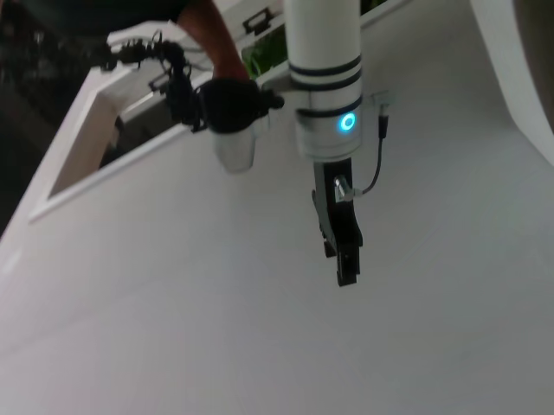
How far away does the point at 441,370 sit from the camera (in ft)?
1.349

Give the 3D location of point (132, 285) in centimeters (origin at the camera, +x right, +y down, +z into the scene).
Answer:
(-17.4, 9.6, 66.5)

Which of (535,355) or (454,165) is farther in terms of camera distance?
(454,165)

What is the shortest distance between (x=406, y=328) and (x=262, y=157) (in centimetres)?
32.0

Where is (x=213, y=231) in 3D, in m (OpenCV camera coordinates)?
(-0.071, 0.027, 0.650)

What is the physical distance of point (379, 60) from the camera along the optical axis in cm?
69.3

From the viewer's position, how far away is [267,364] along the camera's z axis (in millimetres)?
496

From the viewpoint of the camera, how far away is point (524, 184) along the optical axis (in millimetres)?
474

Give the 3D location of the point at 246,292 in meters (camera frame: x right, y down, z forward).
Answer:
(-0.027, 0.089, 0.562)

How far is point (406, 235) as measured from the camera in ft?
1.656

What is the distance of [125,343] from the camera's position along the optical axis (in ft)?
1.994

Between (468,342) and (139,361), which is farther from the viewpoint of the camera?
(139,361)

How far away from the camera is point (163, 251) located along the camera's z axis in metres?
0.677

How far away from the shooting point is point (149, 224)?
727 mm

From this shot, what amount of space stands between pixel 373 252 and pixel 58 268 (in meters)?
0.490

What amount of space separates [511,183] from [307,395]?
26.2 cm

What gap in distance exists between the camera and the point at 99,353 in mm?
622

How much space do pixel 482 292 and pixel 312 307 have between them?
0.154 metres

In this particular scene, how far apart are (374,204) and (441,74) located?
0.189 m

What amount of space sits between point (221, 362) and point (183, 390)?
0.047 metres

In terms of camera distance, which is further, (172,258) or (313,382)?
(172,258)
